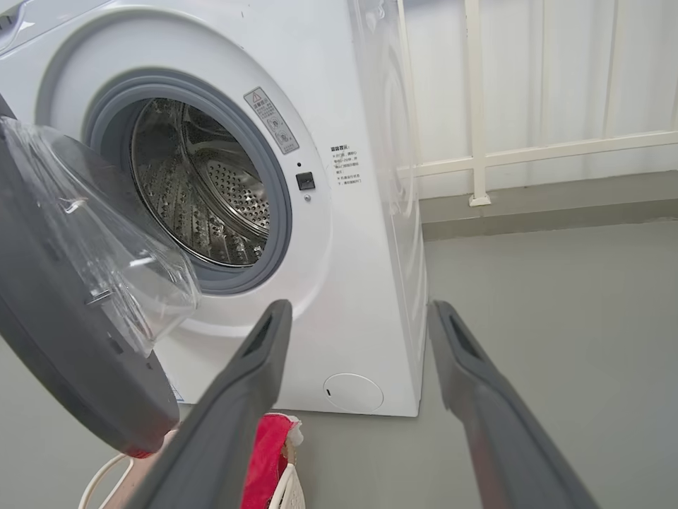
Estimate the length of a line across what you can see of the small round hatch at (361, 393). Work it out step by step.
Physical span ≈ 9.8 cm
Opposite edges: (325, 391), (383, 395)
Apparent span = √((383 - 325)² + (395 - 391)²) = 58 px
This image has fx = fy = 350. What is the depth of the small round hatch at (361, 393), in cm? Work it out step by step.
Depth = focal length × physical span / apparent span = 350 × 9.8 / 58 = 59.1 cm
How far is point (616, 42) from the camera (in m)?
0.927
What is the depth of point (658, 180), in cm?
108.3
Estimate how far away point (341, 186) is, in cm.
40.2
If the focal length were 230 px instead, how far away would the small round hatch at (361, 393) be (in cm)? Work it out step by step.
Depth = focal length × physical span / apparent span = 230 × 9.8 / 58 = 38.9 cm
